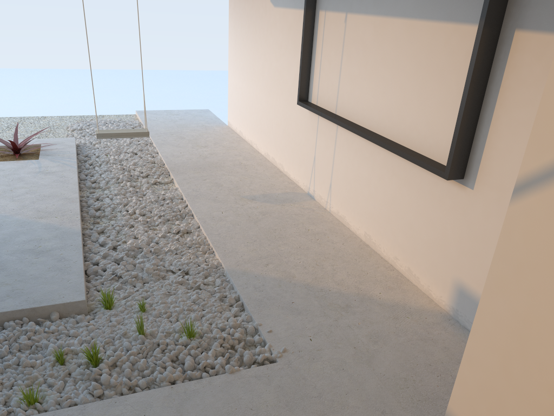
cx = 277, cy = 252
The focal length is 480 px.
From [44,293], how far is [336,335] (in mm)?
1574

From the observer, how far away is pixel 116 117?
21.9 ft

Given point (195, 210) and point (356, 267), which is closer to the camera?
point (356, 267)

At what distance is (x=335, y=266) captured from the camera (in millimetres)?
3135

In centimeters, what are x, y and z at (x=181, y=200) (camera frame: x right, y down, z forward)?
(-82, -45, 408)

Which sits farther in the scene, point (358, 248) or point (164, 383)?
point (358, 248)

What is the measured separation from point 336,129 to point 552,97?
8.76 feet

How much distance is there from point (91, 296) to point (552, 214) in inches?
93.2

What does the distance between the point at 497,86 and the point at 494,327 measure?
139 centimetres

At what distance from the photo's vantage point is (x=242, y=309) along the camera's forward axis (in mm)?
2721

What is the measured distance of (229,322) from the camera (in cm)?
253

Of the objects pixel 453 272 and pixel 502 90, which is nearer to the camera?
pixel 502 90

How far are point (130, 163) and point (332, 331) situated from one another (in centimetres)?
322

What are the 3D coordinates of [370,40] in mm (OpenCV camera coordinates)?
(602, -1371, 3079)

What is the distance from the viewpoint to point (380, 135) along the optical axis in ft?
10.1

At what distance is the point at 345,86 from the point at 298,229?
1086 mm

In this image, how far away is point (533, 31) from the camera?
2.00 m

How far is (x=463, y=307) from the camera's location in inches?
103

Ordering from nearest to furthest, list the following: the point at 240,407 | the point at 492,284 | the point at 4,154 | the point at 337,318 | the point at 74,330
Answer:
the point at 492,284
the point at 240,407
the point at 74,330
the point at 337,318
the point at 4,154

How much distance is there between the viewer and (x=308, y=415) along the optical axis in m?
1.99

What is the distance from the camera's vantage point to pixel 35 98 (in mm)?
10552

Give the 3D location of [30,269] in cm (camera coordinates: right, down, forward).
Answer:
(-143, 9, 278)

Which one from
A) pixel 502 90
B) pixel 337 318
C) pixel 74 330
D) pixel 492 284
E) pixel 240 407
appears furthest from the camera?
pixel 337 318
